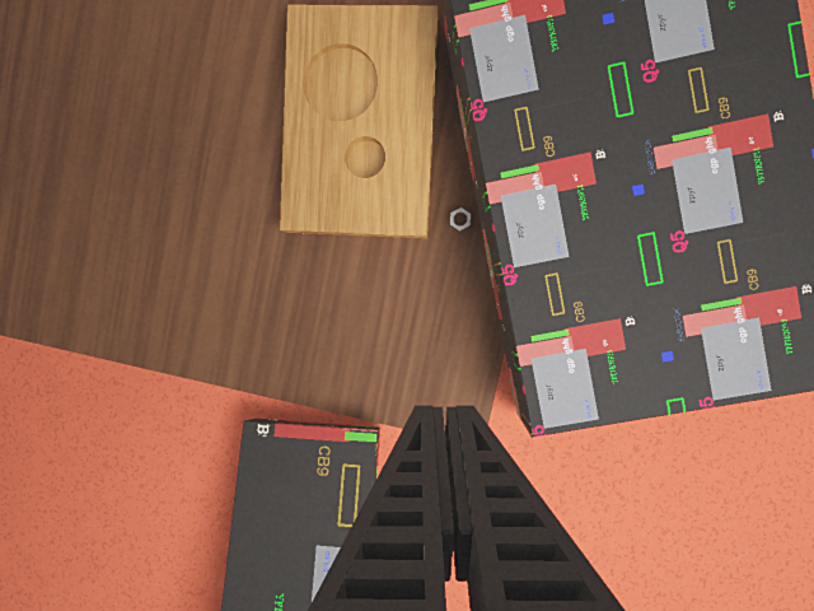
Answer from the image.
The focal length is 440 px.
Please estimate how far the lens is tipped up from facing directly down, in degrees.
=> 5
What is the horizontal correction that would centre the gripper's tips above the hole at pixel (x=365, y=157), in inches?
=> 4.0
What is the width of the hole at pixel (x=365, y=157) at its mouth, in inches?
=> 0.8
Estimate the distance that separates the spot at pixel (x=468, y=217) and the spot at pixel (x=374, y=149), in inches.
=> 2.2
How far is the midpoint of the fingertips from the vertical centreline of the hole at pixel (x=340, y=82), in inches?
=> 5.5
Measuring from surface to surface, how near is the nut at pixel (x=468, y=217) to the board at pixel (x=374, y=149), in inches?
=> 0.4
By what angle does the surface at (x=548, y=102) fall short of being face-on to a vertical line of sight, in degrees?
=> 0
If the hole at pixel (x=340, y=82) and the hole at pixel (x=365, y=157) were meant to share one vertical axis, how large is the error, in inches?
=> 1.5
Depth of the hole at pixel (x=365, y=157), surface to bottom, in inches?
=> 0.3
